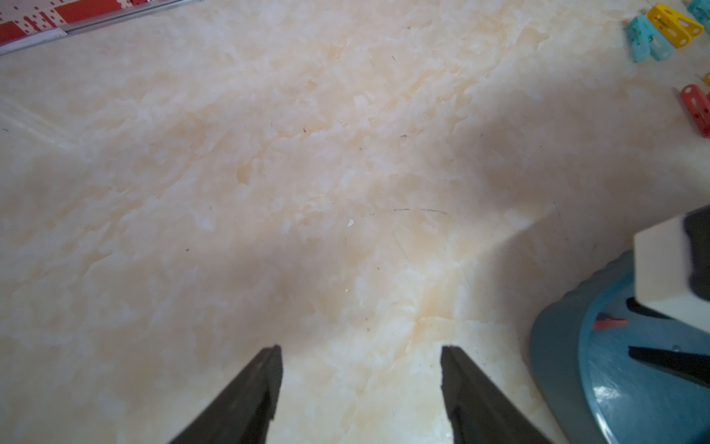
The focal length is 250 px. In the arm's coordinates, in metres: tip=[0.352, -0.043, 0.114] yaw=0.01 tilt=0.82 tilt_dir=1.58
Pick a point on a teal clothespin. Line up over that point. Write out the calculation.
Teal clothespin: pixel (649, 43)
Spot straight below the gripper: (358, 337)
Gap right in the image ≈ 0.325 m
Gap up in the image ≈ 0.280 m
Image right, in the arm's axes = (cos(yaw), sin(yaw)) = (cos(0.01), sin(0.01)) = (1.000, 0.010)
Image up, in the arm's axes = (-sin(yaw), cos(yaw)) = (-0.010, 1.000)
Move = gap right · image right + gap up · image up = 0.325 · (1.000, 0.010) + 0.280 · (-0.010, 1.000) = (0.322, 0.283) m
Goal = tip + move = (0.352, -0.043) + (0.322, 0.283) = (0.674, 0.240) m
Distance to move = √(0.322² + 0.283²) = 0.429 m
Lined up to begin with (within 0.02 m)? 0.429 ≥ 0.02, so no
